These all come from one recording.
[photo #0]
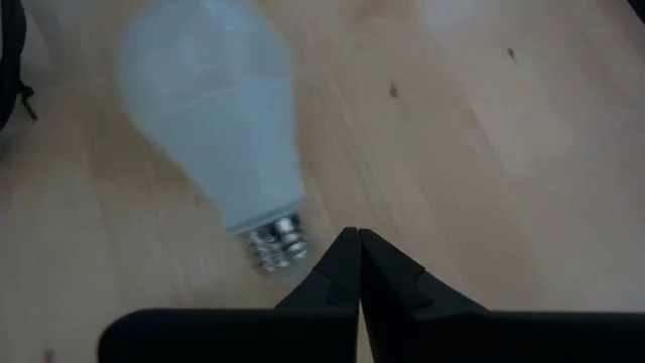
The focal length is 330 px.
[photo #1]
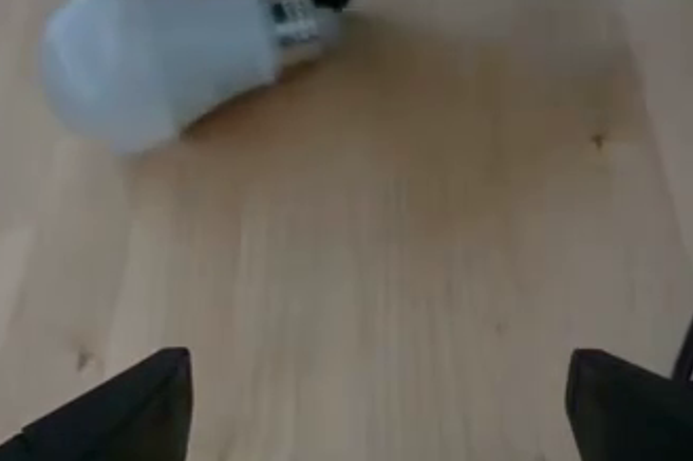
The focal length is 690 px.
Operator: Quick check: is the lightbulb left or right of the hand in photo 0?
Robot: left
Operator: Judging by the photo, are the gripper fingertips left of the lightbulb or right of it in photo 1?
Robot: right
